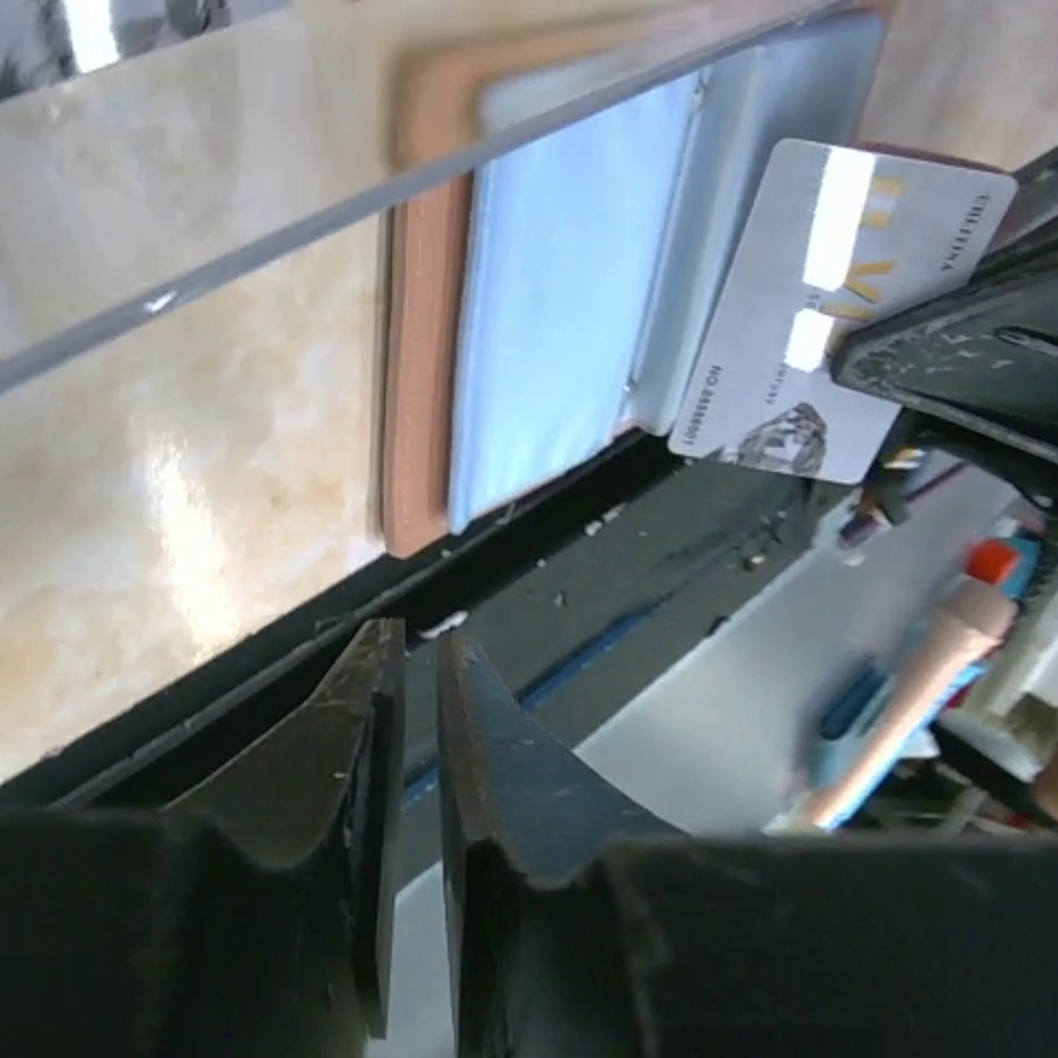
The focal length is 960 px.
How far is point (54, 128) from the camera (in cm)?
12.4
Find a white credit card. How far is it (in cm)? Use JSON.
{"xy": [869, 230], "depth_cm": 22.0}
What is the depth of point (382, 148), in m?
0.16
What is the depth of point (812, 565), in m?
0.46
